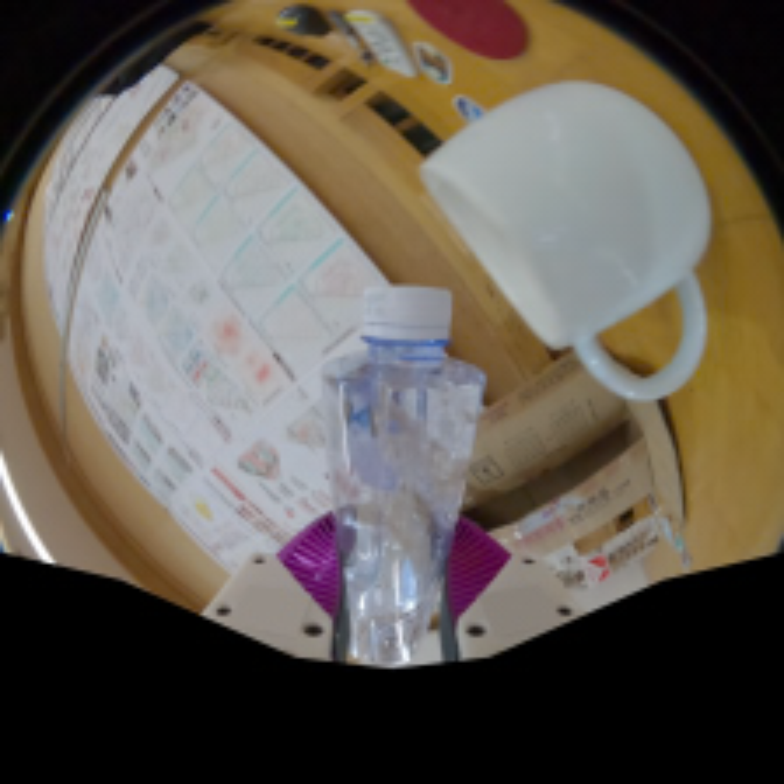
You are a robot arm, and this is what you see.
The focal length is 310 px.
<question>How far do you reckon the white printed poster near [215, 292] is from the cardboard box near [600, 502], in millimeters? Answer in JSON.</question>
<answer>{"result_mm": 700}</answer>
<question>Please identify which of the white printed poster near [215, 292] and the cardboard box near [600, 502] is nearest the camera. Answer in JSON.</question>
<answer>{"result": "cardboard box"}</answer>
